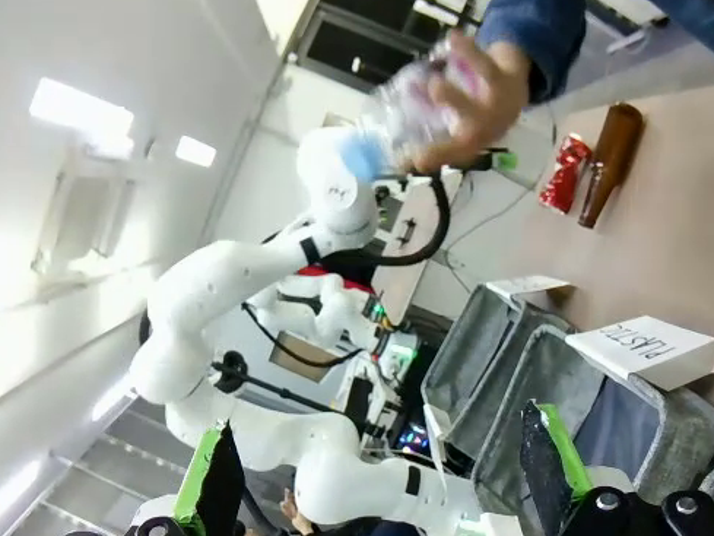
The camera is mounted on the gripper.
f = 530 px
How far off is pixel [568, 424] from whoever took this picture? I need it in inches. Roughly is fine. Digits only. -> 23
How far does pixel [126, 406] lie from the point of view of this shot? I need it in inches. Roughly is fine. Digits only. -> 182
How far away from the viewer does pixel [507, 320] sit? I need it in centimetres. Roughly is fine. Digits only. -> 91
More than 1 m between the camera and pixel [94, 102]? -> Yes.
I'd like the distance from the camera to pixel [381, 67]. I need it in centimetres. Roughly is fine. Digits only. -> 532
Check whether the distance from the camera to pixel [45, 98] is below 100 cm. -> No.
